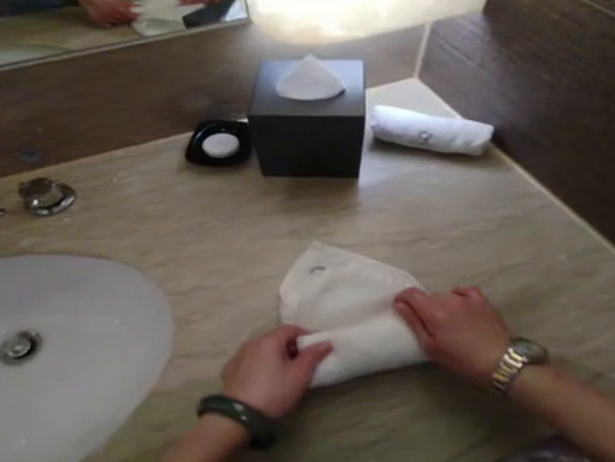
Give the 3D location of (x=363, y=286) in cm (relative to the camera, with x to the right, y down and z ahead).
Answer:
(5.6, 7.1, 49.9)

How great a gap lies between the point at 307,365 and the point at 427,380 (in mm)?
141

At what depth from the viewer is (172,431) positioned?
482mm

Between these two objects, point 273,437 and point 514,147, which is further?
point 514,147

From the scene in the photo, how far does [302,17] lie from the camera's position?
46.6cm

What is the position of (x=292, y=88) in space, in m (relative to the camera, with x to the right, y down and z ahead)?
(-0.017, -0.214, 0.517)

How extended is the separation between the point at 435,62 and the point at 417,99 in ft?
0.26

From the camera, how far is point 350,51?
0.70m

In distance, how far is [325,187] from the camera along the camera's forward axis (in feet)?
2.08

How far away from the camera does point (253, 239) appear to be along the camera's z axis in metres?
0.58

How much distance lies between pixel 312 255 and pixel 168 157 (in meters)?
0.29

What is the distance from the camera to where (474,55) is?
590 mm

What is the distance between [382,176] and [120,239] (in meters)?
0.35

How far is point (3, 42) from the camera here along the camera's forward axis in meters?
0.87

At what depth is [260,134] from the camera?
1.817 ft

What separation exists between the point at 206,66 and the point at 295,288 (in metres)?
0.38

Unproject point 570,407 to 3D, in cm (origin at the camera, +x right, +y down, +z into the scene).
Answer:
(18.2, 15.9, 36.6)

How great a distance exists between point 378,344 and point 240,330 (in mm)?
140

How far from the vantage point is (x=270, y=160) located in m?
0.60
